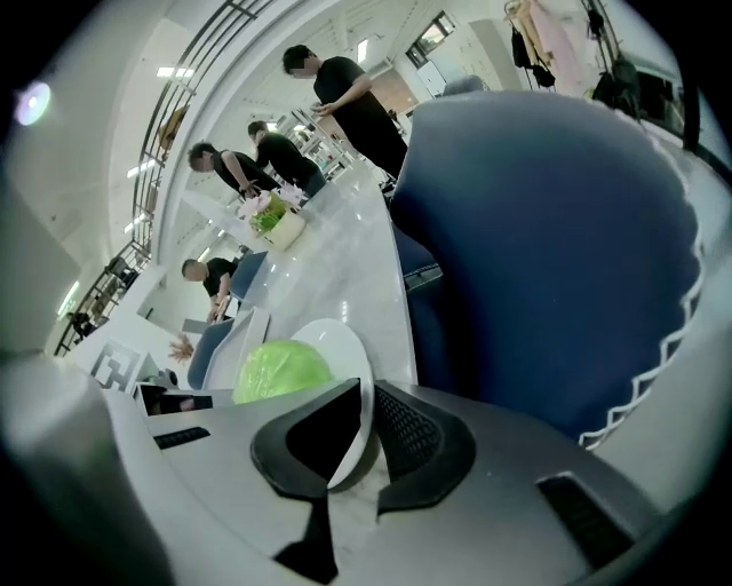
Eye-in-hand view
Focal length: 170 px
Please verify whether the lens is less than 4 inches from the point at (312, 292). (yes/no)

No

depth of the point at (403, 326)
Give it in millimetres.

About 122 millimetres

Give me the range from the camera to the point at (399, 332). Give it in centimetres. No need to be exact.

About 12 centimetres

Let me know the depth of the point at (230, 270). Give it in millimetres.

About 1394 millimetres

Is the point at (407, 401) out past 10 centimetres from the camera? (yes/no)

No

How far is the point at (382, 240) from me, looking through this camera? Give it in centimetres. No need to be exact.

About 19 centimetres

